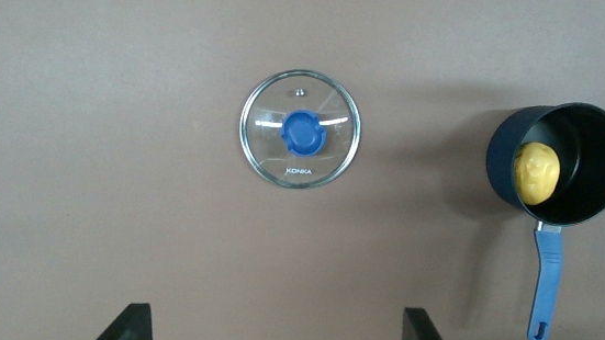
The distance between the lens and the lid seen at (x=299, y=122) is 55.9 cm.
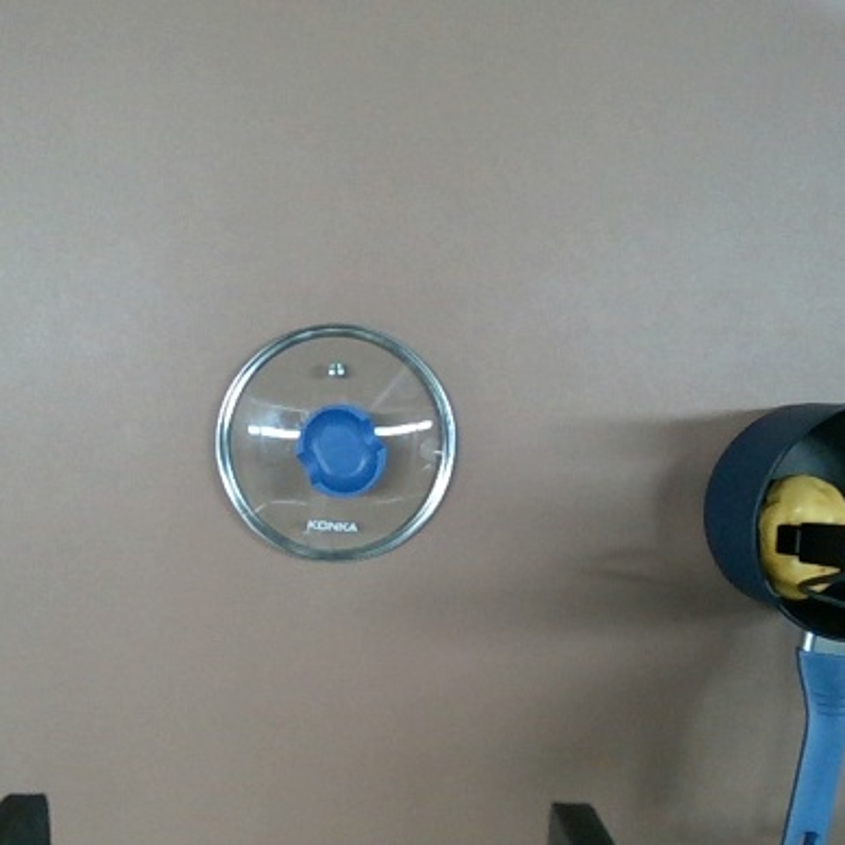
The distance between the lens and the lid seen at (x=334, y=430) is 55.9 cm.
